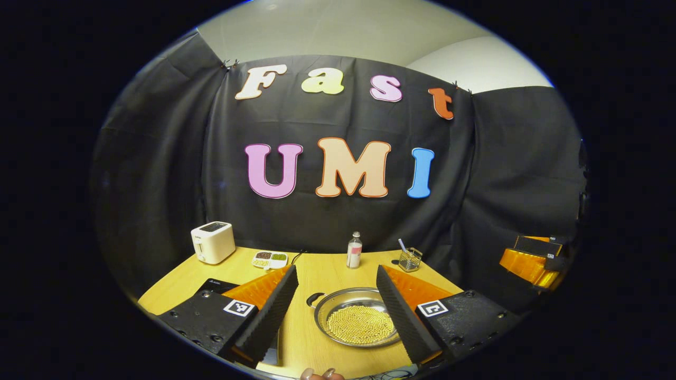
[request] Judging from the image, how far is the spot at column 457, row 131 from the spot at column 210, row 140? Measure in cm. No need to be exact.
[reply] ~141 cm
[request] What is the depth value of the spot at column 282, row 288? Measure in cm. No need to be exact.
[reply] ~10 cm
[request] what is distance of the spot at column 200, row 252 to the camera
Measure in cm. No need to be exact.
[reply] ~47 cm
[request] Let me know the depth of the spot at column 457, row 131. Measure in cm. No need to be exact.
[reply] ~74 cm
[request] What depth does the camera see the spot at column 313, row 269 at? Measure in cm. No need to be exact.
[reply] ~64 cm
